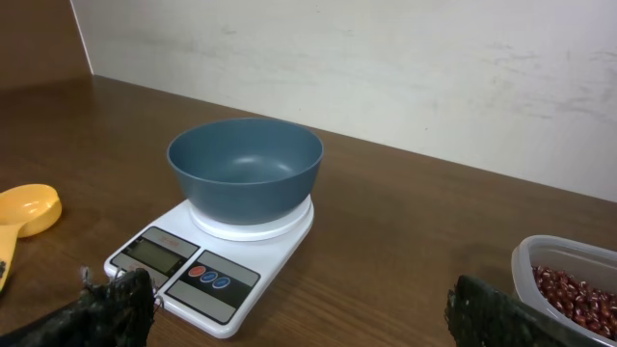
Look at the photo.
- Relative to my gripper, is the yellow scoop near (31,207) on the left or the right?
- left
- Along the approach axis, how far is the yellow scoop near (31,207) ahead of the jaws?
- approx. 0.238 metres
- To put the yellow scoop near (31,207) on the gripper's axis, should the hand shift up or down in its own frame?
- down
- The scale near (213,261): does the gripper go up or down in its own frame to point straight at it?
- down
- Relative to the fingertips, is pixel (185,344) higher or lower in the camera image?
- lower
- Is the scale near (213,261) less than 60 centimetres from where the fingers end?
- yep
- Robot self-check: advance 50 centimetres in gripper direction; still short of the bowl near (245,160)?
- nope
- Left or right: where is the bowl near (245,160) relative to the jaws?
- left
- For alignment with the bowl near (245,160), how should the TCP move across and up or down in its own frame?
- left: 0.084 metres and down: 0.089 metres
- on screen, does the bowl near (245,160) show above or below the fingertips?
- above
